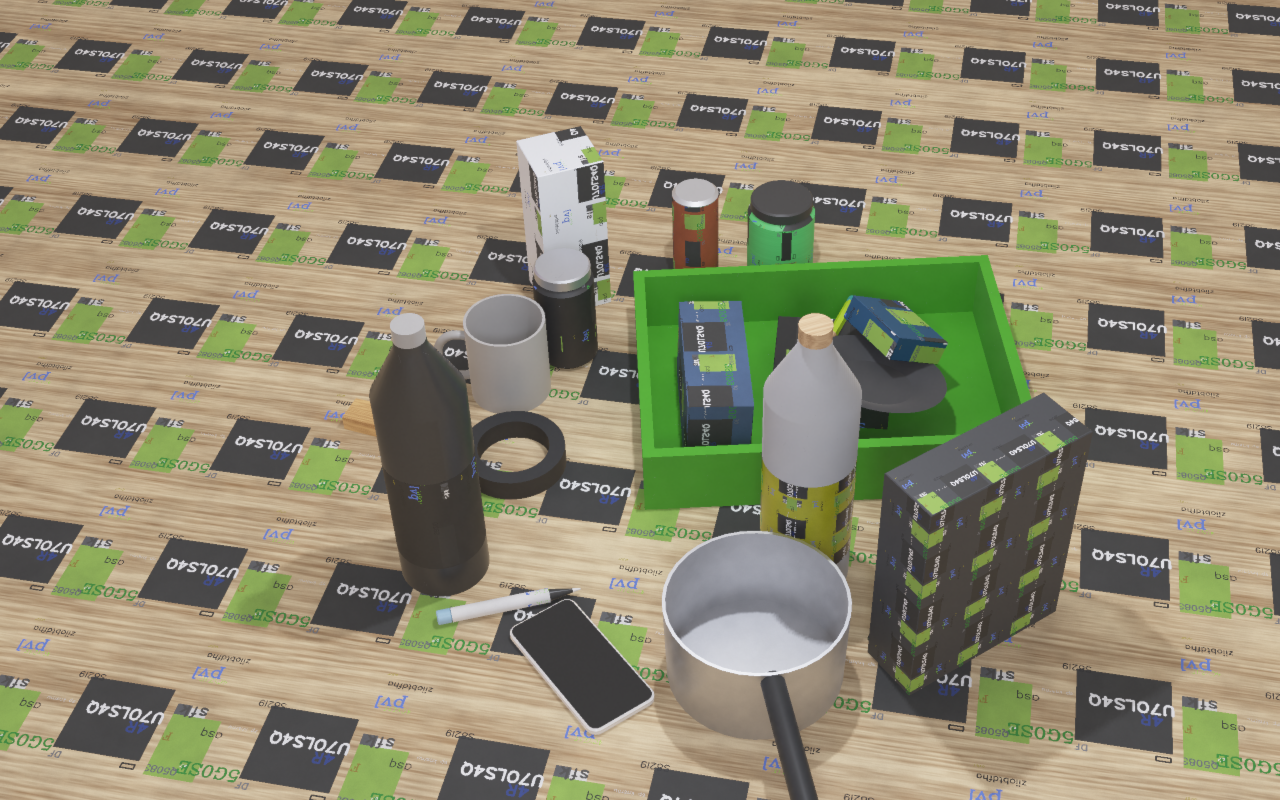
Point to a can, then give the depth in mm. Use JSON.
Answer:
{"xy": [695, 224], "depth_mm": 1912}

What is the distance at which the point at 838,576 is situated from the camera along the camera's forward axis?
1.54 metres

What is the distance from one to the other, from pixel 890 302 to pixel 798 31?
718 millimetres

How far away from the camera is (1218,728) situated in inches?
59.50

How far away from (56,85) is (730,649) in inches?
54.12

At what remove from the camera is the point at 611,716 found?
1.53 m

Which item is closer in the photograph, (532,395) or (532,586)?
(532,586)

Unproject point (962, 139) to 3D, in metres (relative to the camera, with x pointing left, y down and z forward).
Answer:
(-0.421, -0.340, 2.206)

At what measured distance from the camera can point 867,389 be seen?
5.780 feet

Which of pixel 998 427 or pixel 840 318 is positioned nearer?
pixel 998 427

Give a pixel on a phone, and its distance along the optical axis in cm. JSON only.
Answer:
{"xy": [582, 666], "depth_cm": 157.5}

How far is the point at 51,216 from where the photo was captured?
7.027 ft

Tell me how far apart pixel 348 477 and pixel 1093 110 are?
1.12 metres

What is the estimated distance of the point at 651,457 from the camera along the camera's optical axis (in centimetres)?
168.2

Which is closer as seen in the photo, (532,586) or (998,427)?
(998,427)

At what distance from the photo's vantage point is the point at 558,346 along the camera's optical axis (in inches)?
73.52

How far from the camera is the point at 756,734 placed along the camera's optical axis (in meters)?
1.51

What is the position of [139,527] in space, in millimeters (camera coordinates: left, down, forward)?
(514, 131, 1735)

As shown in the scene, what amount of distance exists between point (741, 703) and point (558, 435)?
1.365 ft
